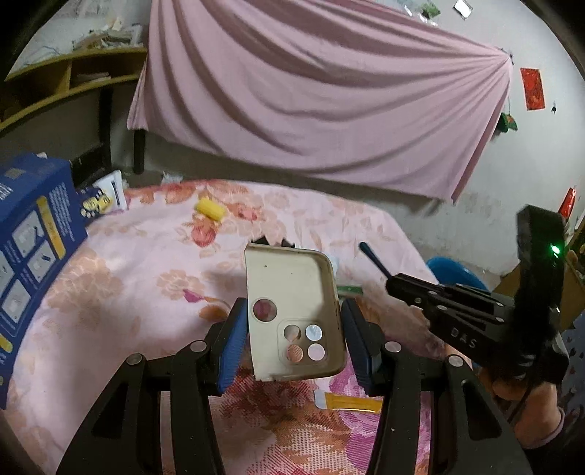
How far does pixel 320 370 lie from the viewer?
0.098 meters

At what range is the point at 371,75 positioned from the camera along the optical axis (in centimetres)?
71.7

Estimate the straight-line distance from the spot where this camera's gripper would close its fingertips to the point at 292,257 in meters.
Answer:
0.028

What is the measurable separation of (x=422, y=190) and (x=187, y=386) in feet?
4.223

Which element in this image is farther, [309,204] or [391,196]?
[391,196]

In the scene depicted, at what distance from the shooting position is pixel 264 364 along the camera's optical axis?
97 mm

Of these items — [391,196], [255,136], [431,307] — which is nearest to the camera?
[431,307]

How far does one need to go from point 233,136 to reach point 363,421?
1.001 m

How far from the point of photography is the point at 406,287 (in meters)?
0.168

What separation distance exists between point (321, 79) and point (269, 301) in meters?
0.975

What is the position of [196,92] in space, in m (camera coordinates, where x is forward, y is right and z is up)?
(0.708, -0.401, 0.635)

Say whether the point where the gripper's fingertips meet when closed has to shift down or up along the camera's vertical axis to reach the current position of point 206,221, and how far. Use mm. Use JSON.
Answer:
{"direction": "up", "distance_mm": 58}

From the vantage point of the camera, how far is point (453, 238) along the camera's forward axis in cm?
136.6

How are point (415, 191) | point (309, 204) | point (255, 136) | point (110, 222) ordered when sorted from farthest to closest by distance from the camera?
1. point (415, 191)
2. point (255, 136)
3. point (309, 204)
4. point (110, 222)

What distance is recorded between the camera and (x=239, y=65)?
67.9 cm

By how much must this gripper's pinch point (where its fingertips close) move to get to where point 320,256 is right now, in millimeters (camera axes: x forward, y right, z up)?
(5, 16, 28)

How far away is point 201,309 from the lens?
130mm

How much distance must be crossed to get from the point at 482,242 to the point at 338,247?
6.195 feet

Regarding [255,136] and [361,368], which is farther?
[255,136]

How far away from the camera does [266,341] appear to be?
0.340ft

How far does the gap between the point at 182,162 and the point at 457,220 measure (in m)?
1.781

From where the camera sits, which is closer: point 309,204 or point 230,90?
point 309,204

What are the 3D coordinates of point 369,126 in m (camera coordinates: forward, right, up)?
(0.874, 0.342, 0.541)

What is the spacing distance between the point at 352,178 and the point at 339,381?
3.366 feet

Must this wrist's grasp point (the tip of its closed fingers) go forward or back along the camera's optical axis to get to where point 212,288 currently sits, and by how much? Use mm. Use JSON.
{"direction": "forward", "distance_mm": 19}

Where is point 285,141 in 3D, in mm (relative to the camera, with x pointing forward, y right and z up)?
(898, -36, 454)

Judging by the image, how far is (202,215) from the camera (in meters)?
0.213
